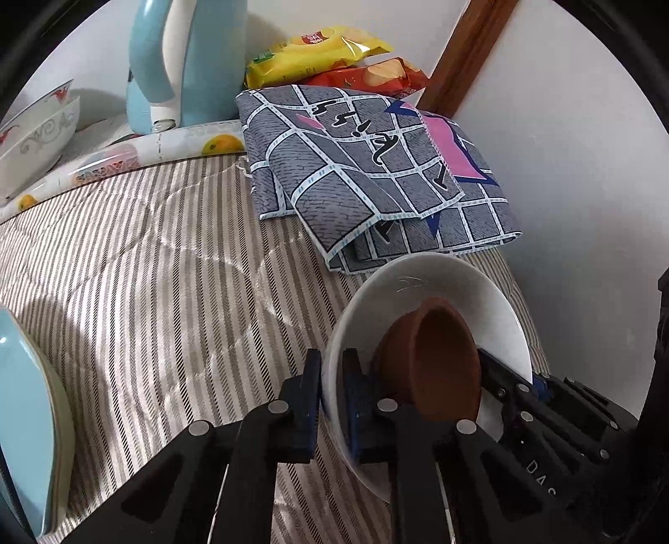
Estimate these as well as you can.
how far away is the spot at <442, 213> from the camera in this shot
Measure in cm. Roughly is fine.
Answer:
around 22 cm
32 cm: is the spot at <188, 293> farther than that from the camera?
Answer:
no
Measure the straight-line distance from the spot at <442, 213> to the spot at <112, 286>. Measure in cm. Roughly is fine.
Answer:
around 28 cm
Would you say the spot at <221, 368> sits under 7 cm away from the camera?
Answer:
no
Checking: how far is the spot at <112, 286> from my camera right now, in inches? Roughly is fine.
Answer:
around 5 in
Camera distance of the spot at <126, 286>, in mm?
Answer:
around 131 mm
